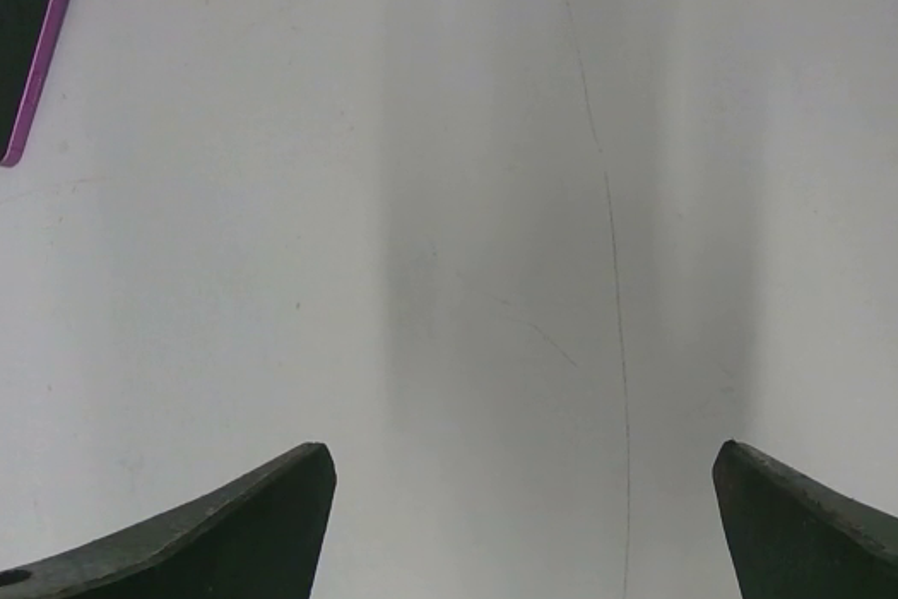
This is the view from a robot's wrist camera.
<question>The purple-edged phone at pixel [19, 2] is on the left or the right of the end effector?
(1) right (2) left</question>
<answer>2</answer>
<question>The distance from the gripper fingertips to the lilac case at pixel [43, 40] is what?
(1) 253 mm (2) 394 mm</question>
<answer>2</answer>
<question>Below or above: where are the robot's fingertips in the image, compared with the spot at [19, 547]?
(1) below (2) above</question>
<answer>2</answer>
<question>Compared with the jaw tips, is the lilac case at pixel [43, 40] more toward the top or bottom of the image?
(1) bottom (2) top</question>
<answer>2</answer>
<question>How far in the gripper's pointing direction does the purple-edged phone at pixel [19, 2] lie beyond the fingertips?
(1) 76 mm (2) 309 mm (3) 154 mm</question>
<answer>2</answer>
